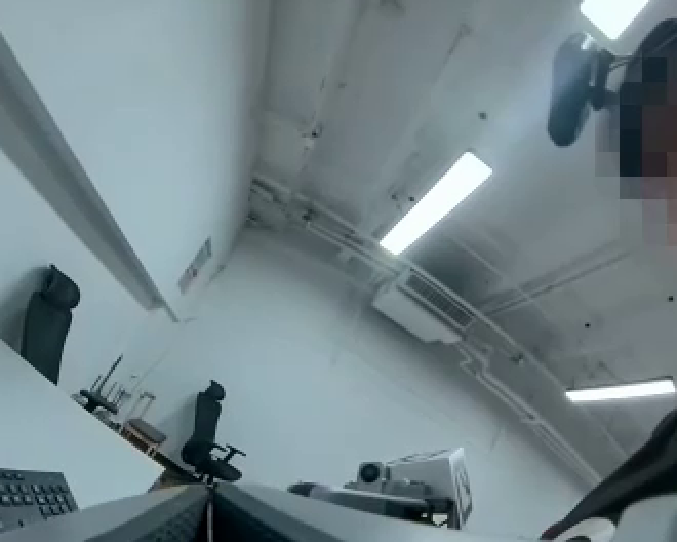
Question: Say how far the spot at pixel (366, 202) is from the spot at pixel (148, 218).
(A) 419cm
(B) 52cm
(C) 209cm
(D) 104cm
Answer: (C)

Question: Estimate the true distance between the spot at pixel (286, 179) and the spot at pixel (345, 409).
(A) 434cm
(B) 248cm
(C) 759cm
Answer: (B)

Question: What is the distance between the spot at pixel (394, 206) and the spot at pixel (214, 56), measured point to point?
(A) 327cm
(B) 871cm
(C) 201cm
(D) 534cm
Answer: (C)

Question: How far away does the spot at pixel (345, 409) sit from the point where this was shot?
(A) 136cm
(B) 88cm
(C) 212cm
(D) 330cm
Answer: (D)

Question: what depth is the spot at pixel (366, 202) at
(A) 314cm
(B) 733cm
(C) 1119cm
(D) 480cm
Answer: (A)

